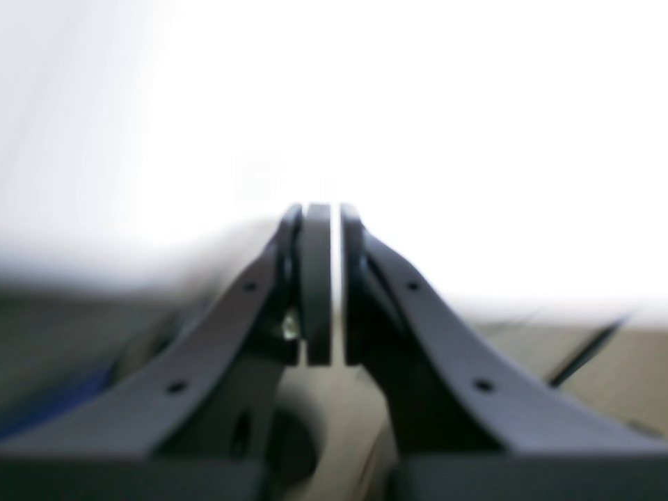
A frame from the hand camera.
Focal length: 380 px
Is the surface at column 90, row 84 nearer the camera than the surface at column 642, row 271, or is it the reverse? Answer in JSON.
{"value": "surface at column 90, row 84"}
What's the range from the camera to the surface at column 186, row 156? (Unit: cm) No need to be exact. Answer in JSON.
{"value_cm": 15}
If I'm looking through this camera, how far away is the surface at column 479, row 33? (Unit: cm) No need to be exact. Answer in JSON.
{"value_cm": 17}
